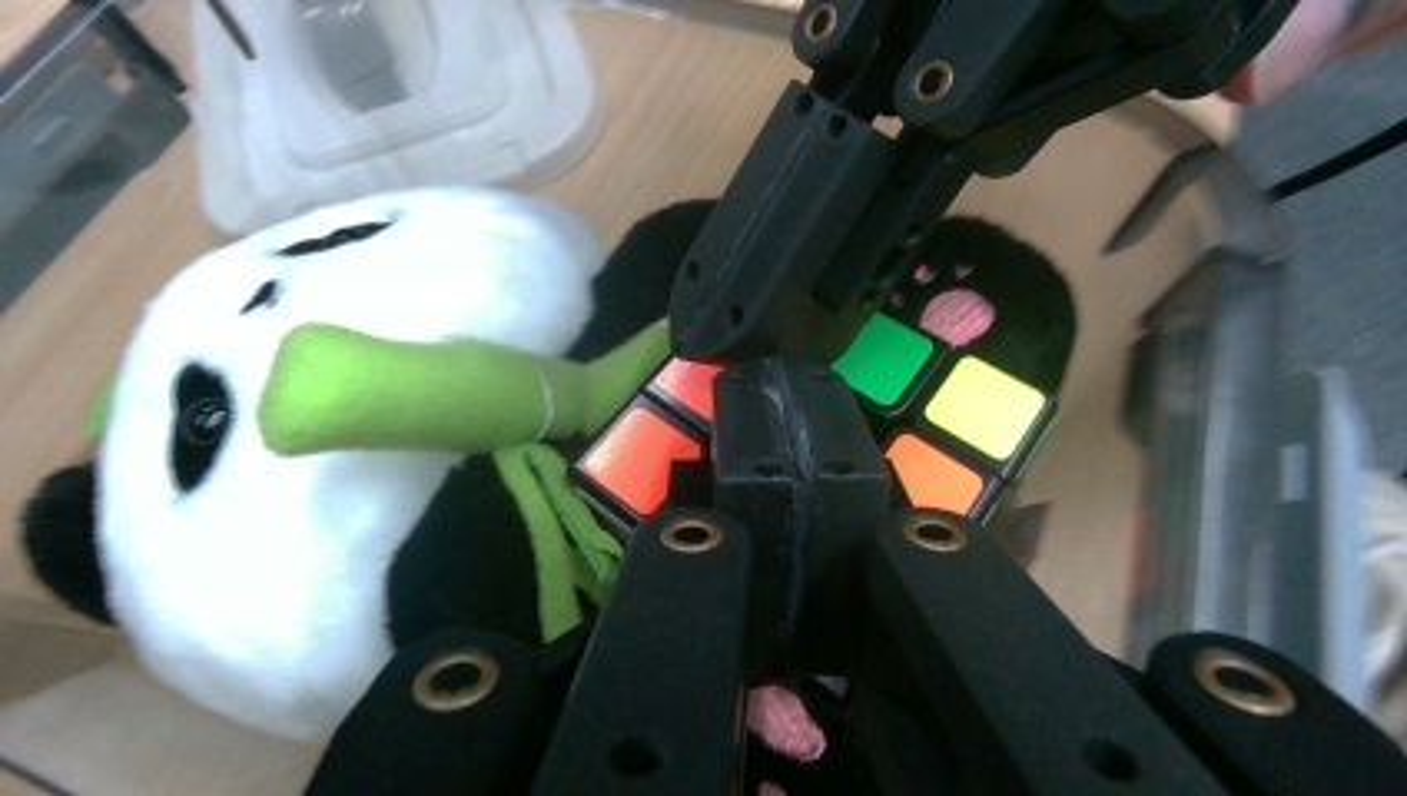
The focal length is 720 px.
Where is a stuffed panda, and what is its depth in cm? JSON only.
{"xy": [287, 529], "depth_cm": 13.1}
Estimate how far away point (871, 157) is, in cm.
9.5
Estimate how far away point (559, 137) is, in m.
0.307
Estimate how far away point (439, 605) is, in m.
0.130
